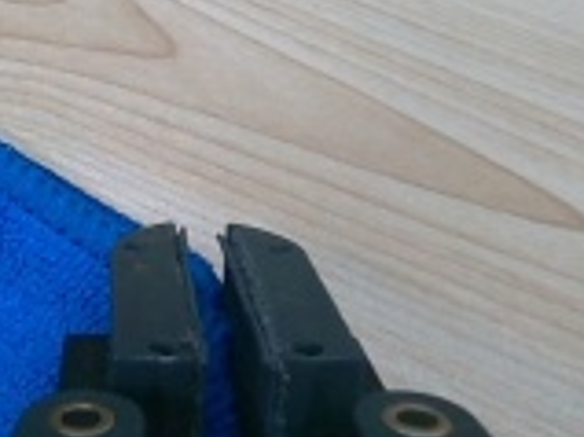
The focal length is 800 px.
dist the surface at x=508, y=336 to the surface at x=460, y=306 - 0.3 inches
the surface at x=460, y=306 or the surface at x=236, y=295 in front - the surface at x=236, y=295
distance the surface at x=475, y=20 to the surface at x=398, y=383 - 2.7 inches
